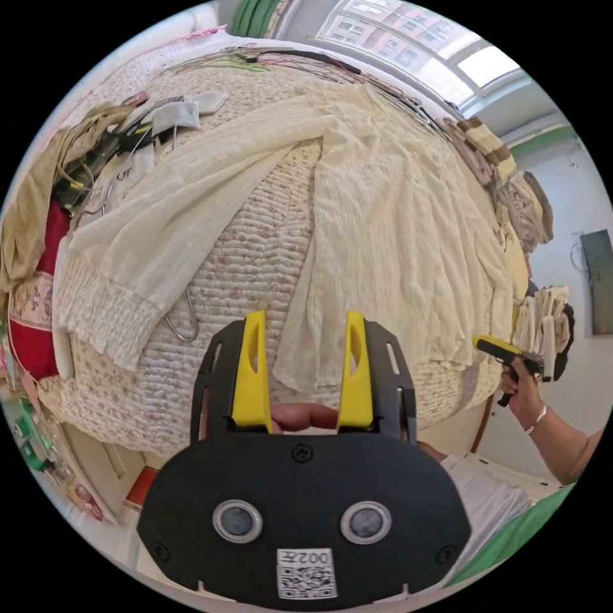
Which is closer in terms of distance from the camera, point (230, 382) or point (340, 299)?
point (230, 382)

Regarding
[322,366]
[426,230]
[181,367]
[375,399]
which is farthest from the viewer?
[426,230]

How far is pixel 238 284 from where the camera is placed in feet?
0.543

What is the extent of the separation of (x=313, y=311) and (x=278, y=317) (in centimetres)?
4.1

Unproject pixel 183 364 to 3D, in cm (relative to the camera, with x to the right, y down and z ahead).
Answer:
(-12.6, 5.1, 15.0)

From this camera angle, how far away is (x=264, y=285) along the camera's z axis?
0.534ft

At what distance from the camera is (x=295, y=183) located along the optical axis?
0.645ft

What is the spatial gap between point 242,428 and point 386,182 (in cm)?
32.3

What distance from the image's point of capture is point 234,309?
16.0cm

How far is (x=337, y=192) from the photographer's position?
0.620ft

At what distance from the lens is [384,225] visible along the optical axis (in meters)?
0.214

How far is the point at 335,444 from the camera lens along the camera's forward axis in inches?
1.89

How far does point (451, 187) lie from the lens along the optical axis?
0.957ft

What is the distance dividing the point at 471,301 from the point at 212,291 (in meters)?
0.441

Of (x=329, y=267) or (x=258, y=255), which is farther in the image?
(x=329, y=267)

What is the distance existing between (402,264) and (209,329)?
0.804ft

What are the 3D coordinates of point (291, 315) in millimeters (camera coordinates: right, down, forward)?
(-18, 2, 175)

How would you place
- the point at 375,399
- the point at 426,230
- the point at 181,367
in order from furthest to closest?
the point at 426,230, the point at 181,367, the point at 375,399

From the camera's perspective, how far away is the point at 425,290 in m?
0.229

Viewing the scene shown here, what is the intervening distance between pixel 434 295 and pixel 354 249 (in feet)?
0.475

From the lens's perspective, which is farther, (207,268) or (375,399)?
(207,268)

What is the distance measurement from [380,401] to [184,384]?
17.6 cm

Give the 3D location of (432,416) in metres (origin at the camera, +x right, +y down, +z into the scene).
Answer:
(0.229, 0.193, 0.256)
